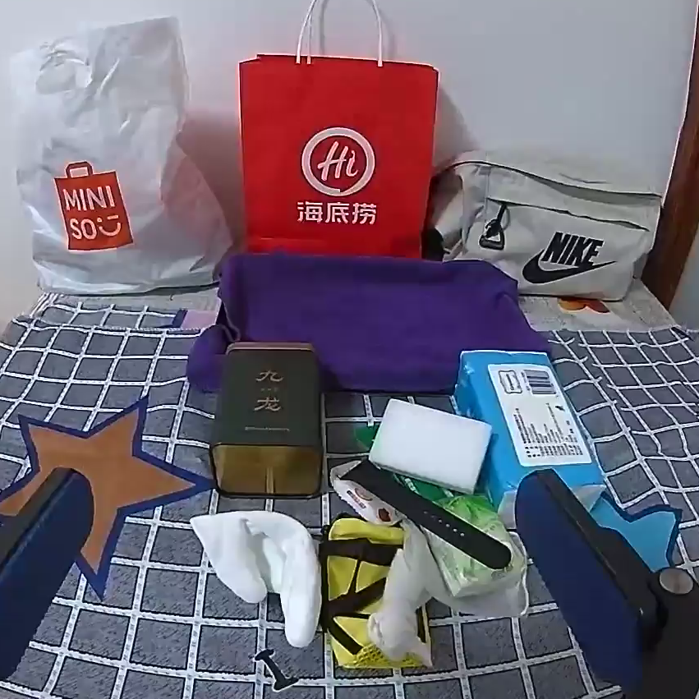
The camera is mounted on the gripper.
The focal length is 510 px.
A robot computes the horizontal offset from the white sponge block seen at [434, 446] to the orange star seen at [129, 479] in image pixels, with x increasing rightward. Is that offset negative or positive?
Negative.

Which way would a fan aimed from the white sponge block seen at [434, 446] at the orange star push the air, left or right as seen by the camera?
Left.

Would pulling the grey waist bag seen at [571, 227] to the left bring it closer to the centre of the photo?
Yes.

